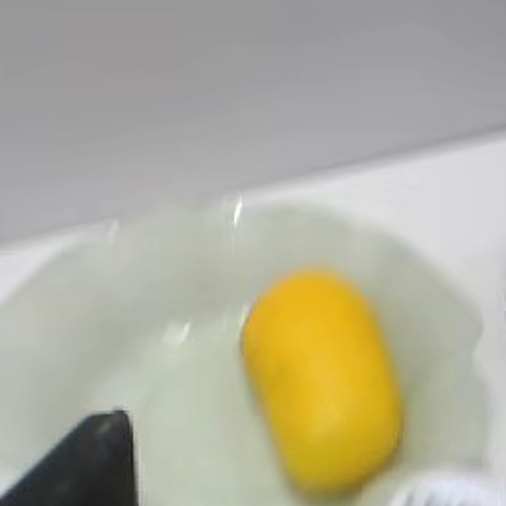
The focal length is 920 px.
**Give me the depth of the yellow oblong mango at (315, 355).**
I'd say 37.8 centimeters.

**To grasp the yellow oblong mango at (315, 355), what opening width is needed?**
My estimate is 5.8 centimeters.

